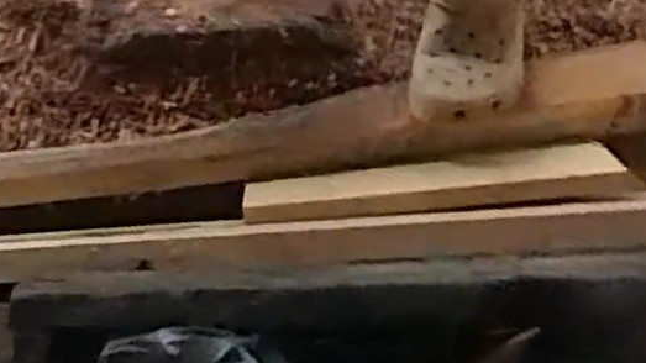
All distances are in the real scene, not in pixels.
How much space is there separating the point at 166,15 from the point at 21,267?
1.046 ft

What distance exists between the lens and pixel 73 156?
3.336 ft

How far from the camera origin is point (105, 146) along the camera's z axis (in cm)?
102.8

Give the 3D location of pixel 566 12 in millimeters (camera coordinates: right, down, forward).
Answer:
(280, -195, 1081)

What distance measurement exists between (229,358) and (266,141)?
1.829 ft

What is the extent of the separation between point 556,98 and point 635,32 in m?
0.115

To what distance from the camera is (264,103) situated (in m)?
1.022

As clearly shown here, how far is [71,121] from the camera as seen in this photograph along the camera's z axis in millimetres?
1033

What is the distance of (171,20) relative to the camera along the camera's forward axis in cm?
100.1

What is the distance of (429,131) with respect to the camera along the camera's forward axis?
982 mm

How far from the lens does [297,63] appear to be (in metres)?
1.024

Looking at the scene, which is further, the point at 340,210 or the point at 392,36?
the point at 392,36

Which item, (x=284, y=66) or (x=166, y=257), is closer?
(x=166, y=257)

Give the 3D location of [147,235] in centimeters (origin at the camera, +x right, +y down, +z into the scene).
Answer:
(-18.2, 5.6, 92.2)

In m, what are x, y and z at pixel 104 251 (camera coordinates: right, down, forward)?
(-0.225, 0.072, 0.910)

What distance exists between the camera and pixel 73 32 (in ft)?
3.385

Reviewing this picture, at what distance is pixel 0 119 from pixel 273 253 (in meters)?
0.373

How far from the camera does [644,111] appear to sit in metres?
1.031

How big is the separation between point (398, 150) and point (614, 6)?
315mm

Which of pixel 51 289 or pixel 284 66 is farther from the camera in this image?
pixel 284 66

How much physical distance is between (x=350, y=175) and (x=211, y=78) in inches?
8.13
